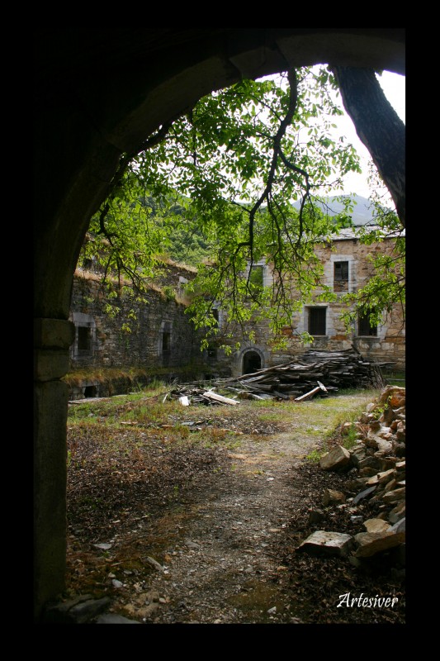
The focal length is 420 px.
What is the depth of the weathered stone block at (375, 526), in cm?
330.9
